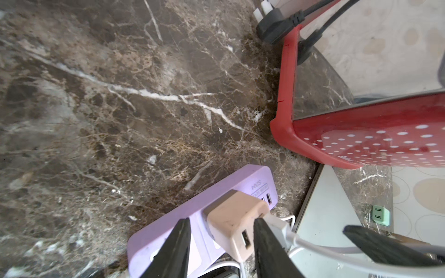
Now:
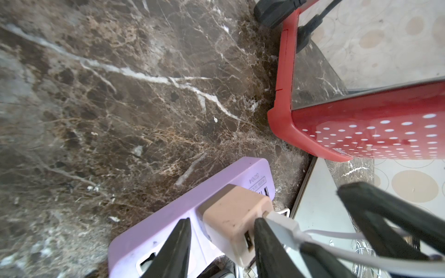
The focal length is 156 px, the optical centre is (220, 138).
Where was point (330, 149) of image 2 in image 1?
[336, 156]
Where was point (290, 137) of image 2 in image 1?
[293, 145]
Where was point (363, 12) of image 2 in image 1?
[366, 23]
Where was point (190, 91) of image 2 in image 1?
[197, 106]
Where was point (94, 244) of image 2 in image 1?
[116, 238]
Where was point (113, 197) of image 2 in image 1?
[132, 199]
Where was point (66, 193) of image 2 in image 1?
[95, 195]
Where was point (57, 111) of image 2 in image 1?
[90, 128]
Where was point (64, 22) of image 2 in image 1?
[96, 57]
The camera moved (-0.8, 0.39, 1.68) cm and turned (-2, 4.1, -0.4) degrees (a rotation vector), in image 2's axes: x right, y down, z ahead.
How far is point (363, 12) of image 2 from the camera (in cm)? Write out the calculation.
In image 1: (366, 23)
Lens distortion: small, but non-square pixels can throw off triangulation
Depth by eye ≈ 25.8 cm
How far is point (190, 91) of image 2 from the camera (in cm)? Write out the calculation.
In image 1: (197, 106)
Lens distortion: small
With the camera's turn undone = (197, 106) rotated by (2, -4.1, 0.4) degrees = (185, 100)
Disparity in y = 100 − 91 = 9 px, too small to triangulate
Depth by eye ≈ 15.8 cm
